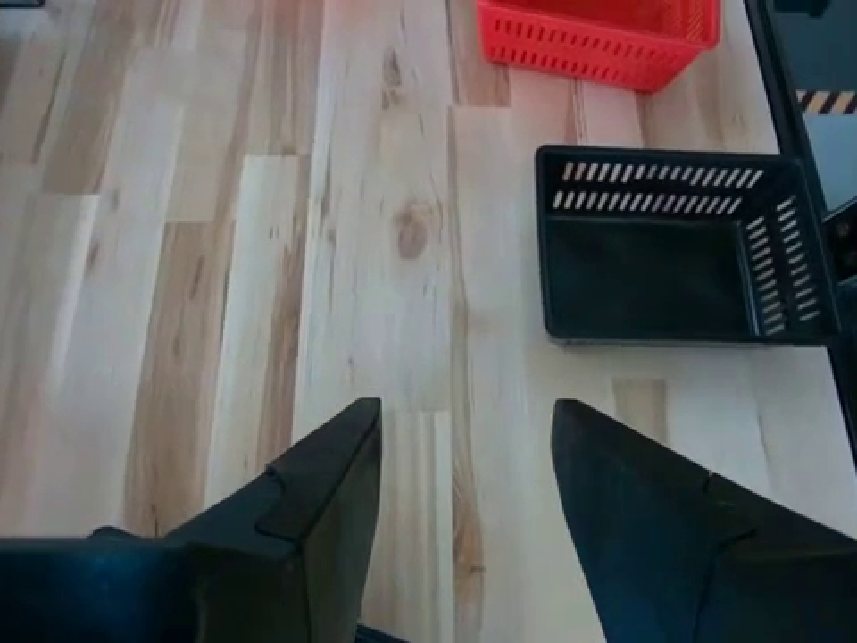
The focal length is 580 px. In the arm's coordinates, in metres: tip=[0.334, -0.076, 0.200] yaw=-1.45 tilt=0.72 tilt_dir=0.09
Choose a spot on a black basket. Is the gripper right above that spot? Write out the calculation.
Black basket: at (672, 268)
Spot straight below the gripper: (435, 506)
Error right in the picture ~ 0.150 m
Error up in the picture ~ 0.143 m
Picture right, in the arm's axes = (cos(yaw), sin(yaw)) = (cos(-1.45), sin(-1.45)) = (0.121, -0.993)
Picture up, in the arm's axes = (-sin(yaw), cos(yaw)) = (0.993, 0.121)
Move = error right * picture right + error up * picture up = 0.150 * (0.121, -0.993) + 0.143 * (0.993, 0.121) = (0.160, -0.132) m
New position = tip + move = (0.334, -0.076) + (0.160, -0.132) = (0.494, -0.208) m
Distance to move = sqrt(0.160**2 + (-0.132)**2) = 0.207 m
Lined up (within 0.02 m)? 0.207 >= 0.02, so no
